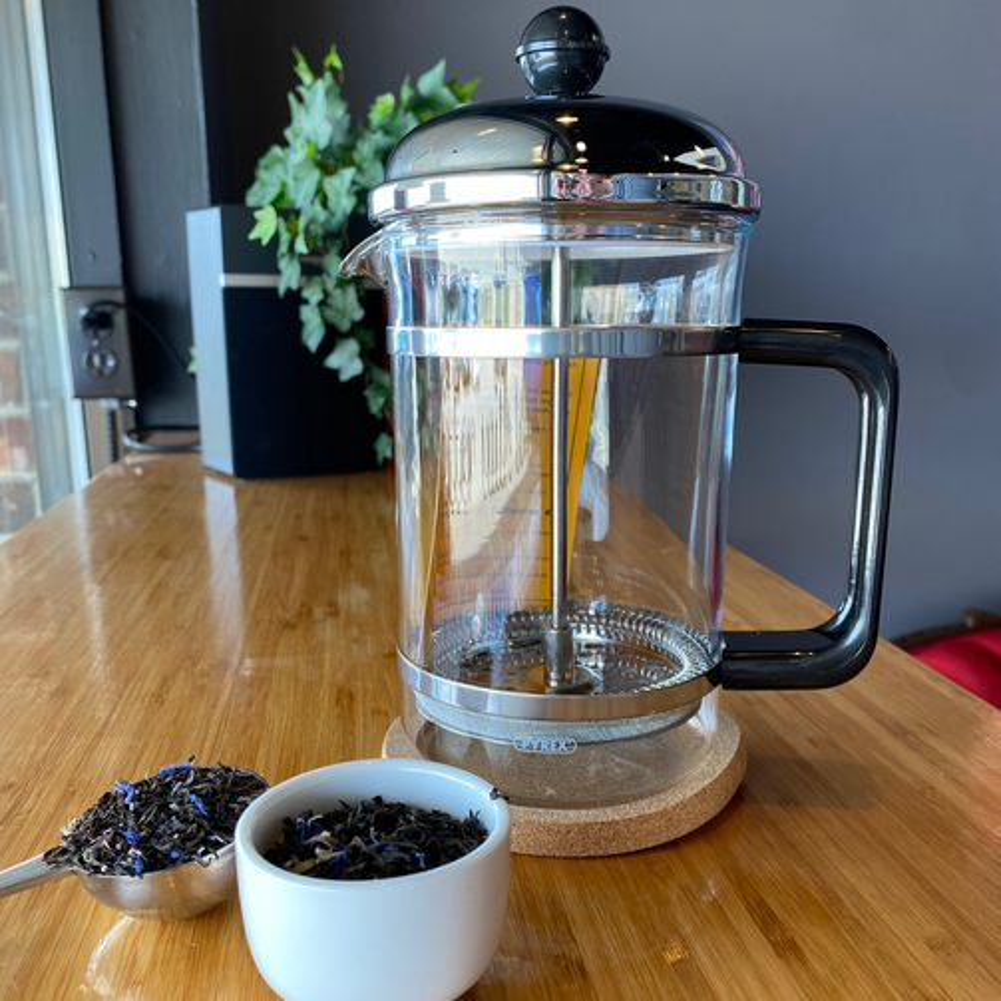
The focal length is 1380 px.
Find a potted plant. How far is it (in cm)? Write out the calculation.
Pixel: (331, 201)
Endpoints: (335, 46), (379, 456)
Apparent size = √((379 - 335)² + (456 - 46)²) = 412 px
Actual size ≈ 27.3 cm
Depth = focal length · actual size / apparent size = 1380 · 27.3 / 412 = 91.4 cm
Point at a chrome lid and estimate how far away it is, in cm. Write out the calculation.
Pixel: (564, 142)
Endpoints: (393, 154), (731, 142)
Apparent size = √((731 - 393)² + (154 - 142)²) = 338 px
Actual size ≈ 11.4 cm
Depth = focal length · actual size / apparent size = 1380 · 11.4 / 338 = 46.5 cm
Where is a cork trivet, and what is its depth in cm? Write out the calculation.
Pixel: (621, 816)
Endpoints: (387, 757), (733, 793)
Apparent size = √((733 - 387)² + (793 - 757)²) = 348 px
Actual size ≈ 12.1 cm
Depth = focal length · actual size / apparent size = 1380 · 12.1 / 348 = 48.0 cm
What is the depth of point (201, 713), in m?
0.57
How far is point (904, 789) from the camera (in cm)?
51.6
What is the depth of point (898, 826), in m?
0.50
